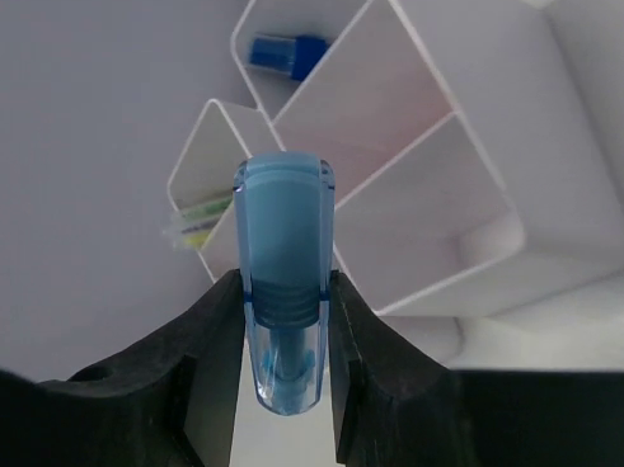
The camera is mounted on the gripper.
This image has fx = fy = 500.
**Question:** In this image, which is closer: pixel (388, 345) or pixel (205, 53)?
**Answer:** pixel (388, 345)

**Question:** Determine the distance from pixel (205, 53) to pixel (388, 345).
**Answer:** 57.9 cm

**Question:** Pixel (36, 270) — depth?
**Answer:** 54.4 cm

**Question:** Please verify whether the lens is less than 30 cm from pixel (13, 258). Answer yes or no.
**Answer:** no

**Question:** Which of pixel (324, 256) and pixel (101, 108) is at the front, depth-wise?
**Answer:** pixel (324, 256)

